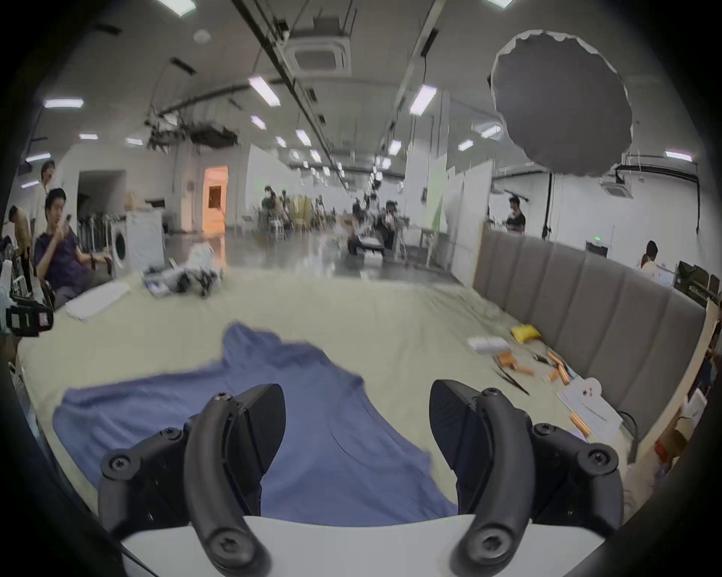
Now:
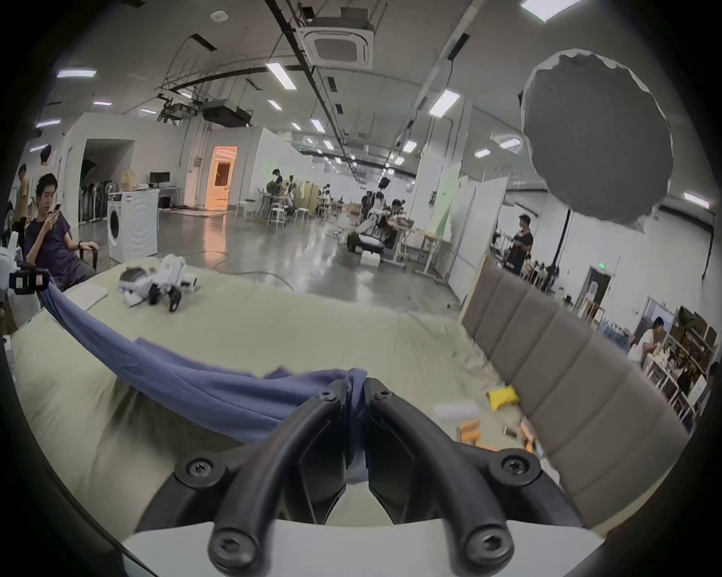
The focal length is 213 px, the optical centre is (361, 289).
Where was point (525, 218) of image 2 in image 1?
[515, 200]
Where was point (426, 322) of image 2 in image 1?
[441, 289]
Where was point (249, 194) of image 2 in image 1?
[245, 211]
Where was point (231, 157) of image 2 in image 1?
[221, 180]
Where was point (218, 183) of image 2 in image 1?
[211, 206]
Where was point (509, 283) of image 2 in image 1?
[508, 237]
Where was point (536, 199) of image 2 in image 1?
[523, 183]
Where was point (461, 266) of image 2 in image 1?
[460, 253]
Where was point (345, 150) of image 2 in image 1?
[332, 159]
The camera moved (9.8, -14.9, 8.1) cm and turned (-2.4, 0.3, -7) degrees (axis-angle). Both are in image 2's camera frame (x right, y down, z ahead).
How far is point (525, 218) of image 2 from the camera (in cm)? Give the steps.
In image 1: (515, 200)
Lens distortion: too large to triangulate
Depth ≈ 294.9 cm
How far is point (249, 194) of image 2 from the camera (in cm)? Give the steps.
In image 1: (245, 211)
Lens distortion: too large to triangulate
Depth ≈ 551.3 cm
